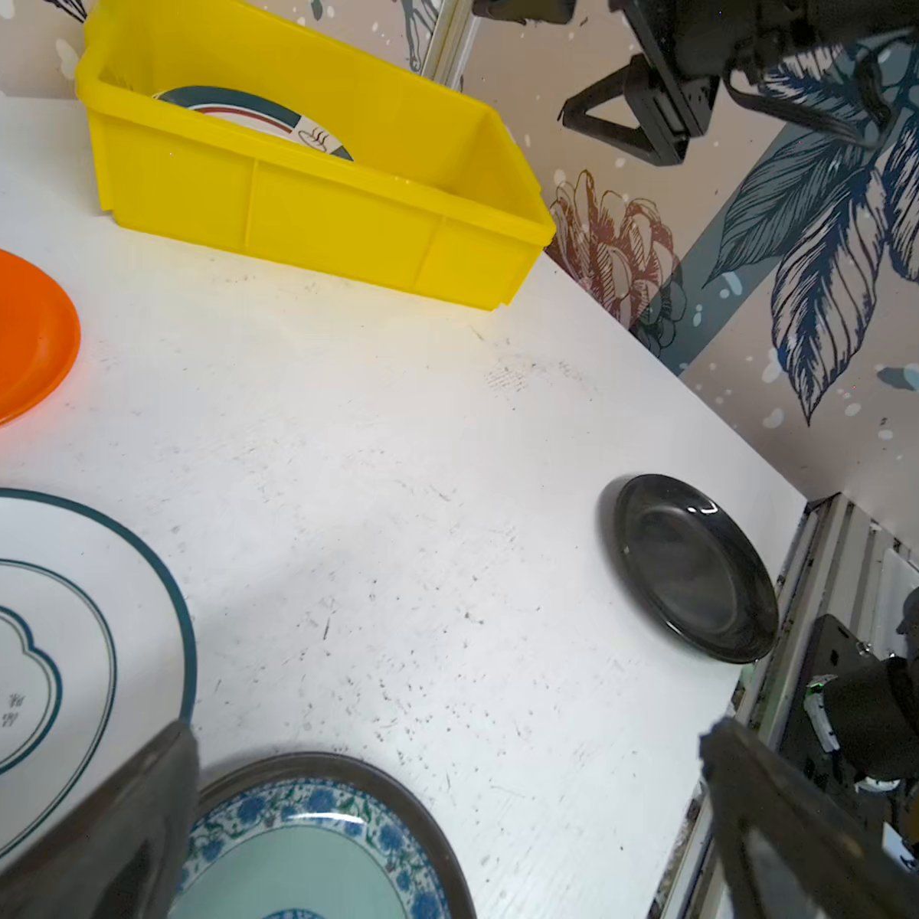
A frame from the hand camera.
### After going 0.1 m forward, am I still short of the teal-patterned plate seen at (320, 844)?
no

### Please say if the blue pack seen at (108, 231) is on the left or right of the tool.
I can't find the blue pack in this picture.

